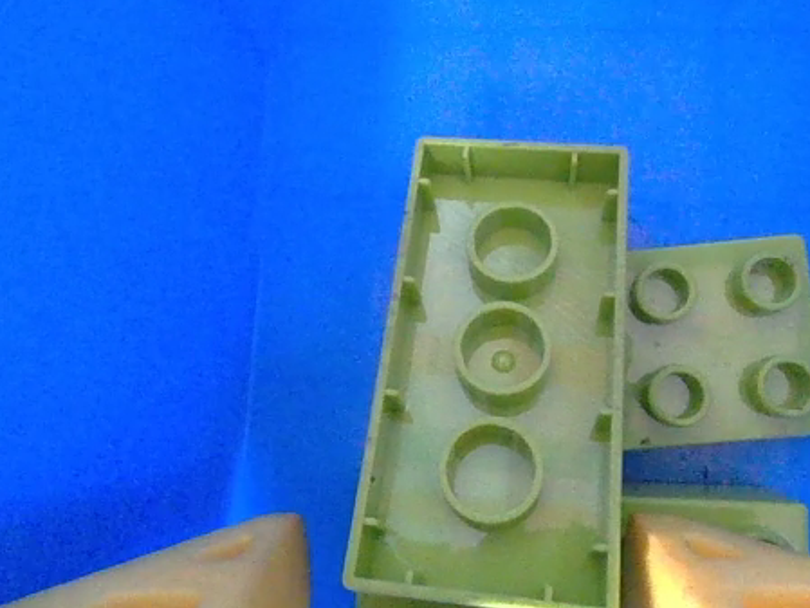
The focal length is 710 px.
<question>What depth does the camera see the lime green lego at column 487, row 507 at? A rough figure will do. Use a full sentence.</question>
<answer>The distance between the lens and the lime green lego at column 487, row 507 is 9 centimeters.</answer>
